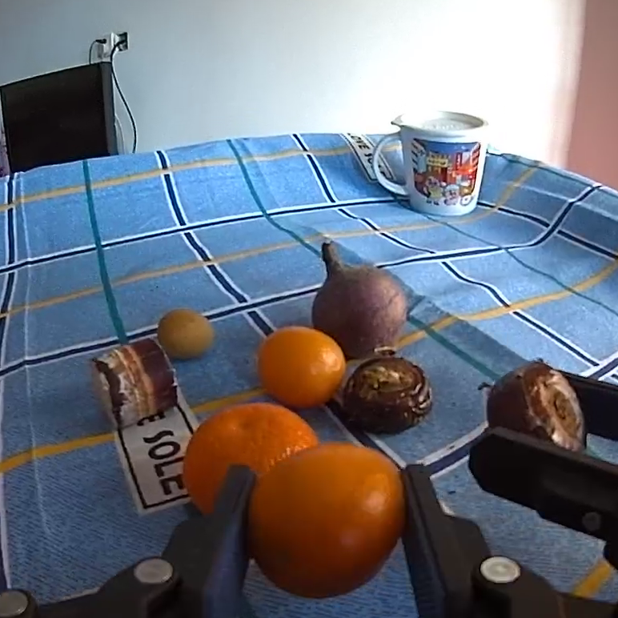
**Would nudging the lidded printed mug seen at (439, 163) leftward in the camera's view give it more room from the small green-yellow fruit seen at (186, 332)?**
no

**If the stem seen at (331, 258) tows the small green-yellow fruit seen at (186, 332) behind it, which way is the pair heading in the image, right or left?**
right

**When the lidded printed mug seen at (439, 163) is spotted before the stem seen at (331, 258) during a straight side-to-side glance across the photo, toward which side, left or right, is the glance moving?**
left

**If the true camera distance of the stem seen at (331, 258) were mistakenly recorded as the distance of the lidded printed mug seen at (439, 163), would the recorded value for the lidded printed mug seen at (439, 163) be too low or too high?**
too low

